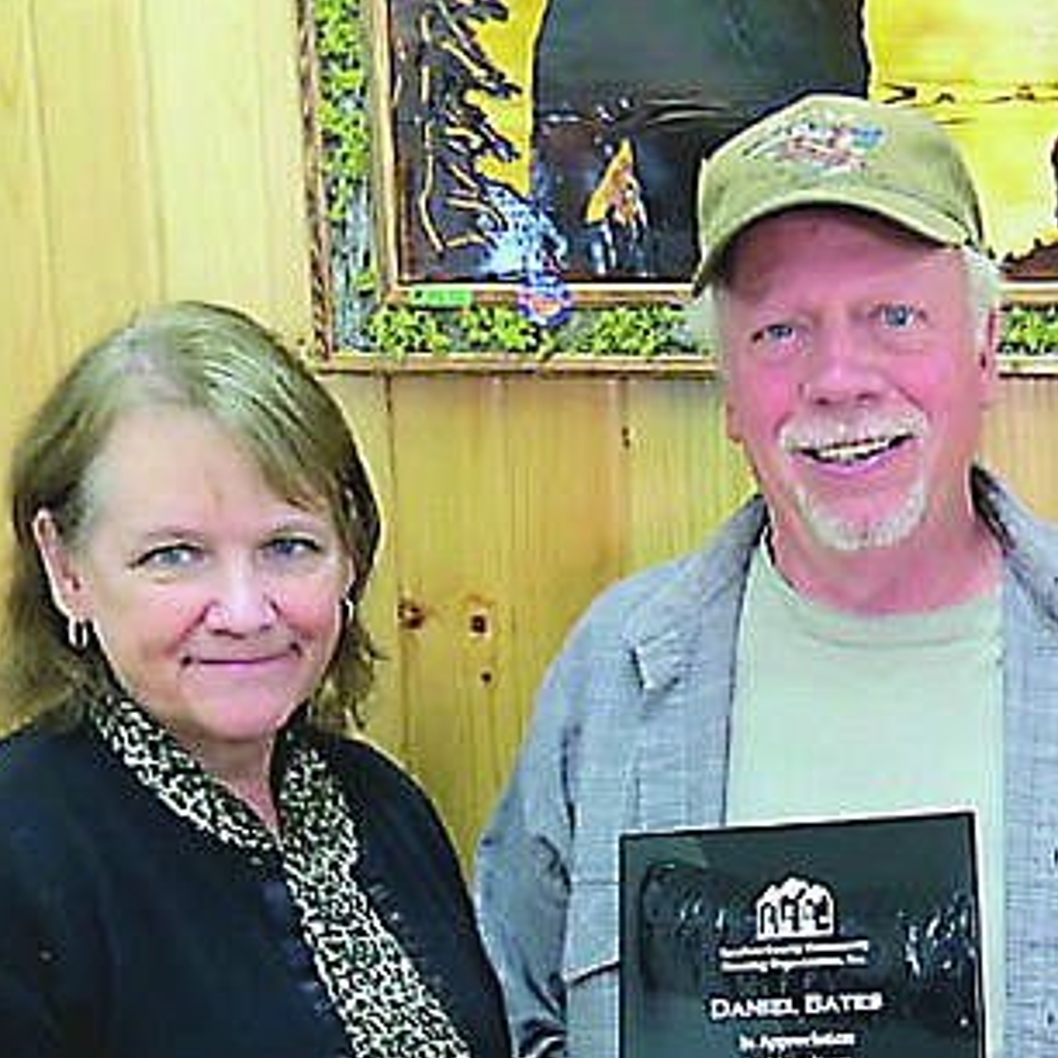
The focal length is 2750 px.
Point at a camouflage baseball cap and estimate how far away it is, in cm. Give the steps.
Location: (838, 174)
Endpoints: (700, 181), (962, 167)
Apparent span = √((962 - 700)² + (181 - 167)²) = 262 px
Actual span ≈ 14.1 cm
Depth = focal length × actual span / apparent span = 2750 × 14.1 / 262 = 148.0 cm
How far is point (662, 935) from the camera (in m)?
1.455
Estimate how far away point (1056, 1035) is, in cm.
149.0
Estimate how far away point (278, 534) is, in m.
1.534
